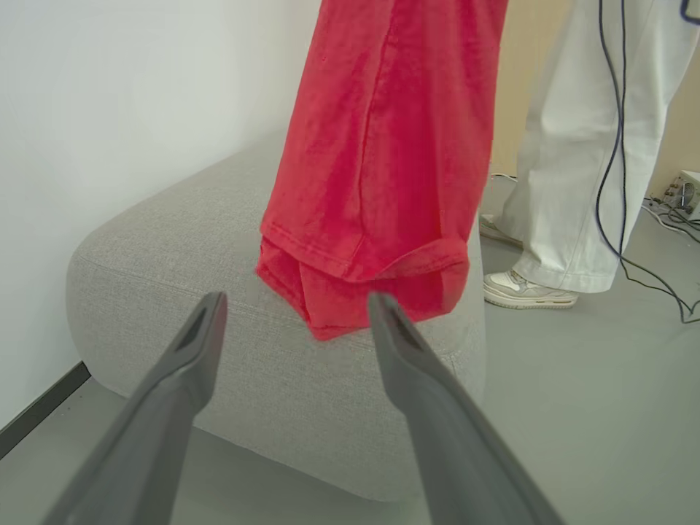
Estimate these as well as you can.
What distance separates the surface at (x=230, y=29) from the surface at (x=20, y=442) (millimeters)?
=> ~864 millimeters
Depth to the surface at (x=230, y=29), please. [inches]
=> ~28.2 inches
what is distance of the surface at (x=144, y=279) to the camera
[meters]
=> ~0.383 meters
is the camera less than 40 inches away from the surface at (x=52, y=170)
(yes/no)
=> yes
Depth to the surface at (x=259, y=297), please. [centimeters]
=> ~36.6 centimeters
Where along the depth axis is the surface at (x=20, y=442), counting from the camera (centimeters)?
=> ~49.0 centimeters
